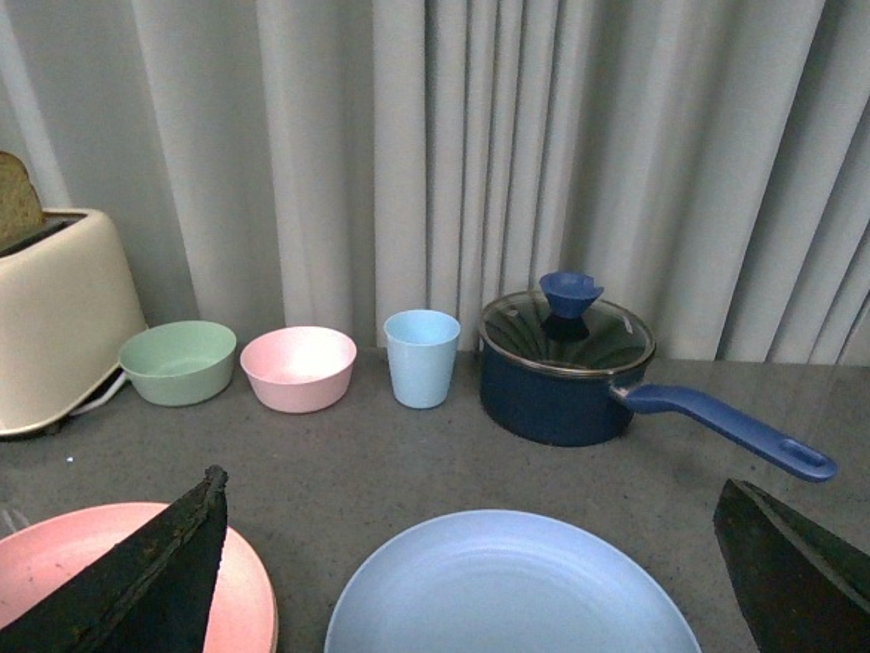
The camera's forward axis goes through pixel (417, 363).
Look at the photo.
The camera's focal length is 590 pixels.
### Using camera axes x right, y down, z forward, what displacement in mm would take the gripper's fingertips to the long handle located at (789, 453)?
251, 40, 308

